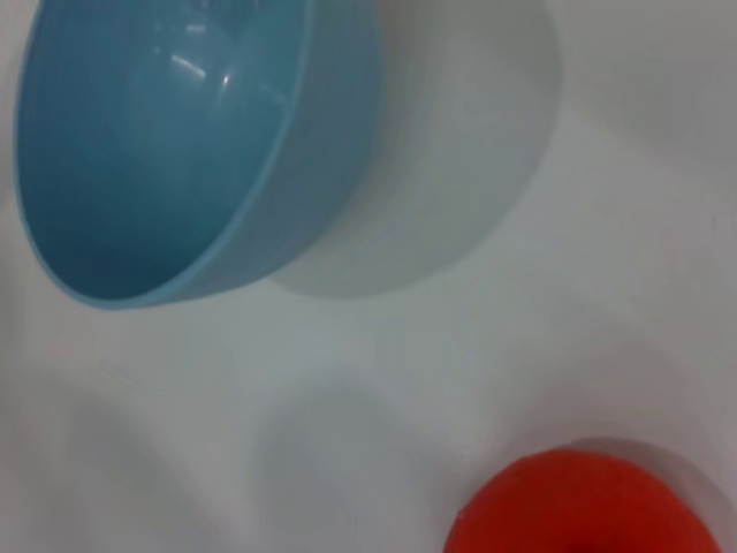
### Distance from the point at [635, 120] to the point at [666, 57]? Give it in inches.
approx 1 inch

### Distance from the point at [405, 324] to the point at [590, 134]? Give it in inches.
approx 4 inches

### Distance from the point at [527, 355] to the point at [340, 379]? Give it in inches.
approx 3 inches

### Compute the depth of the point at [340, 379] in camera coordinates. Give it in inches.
It's about 10 inches away.

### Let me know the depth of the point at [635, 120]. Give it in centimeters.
It's roughly 23 centimeters from the lens.

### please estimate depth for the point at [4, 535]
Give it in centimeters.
The depth is 32 centimeters.

